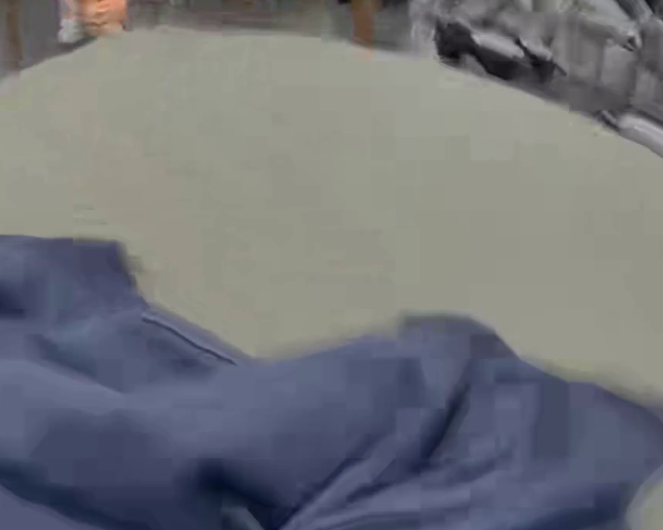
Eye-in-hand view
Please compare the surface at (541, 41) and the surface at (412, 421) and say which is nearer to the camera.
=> the surface at (412, 421)
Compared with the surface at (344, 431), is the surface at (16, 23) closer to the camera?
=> no
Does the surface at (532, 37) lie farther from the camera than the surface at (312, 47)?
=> yes
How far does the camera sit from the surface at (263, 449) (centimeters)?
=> ~10.7 cm
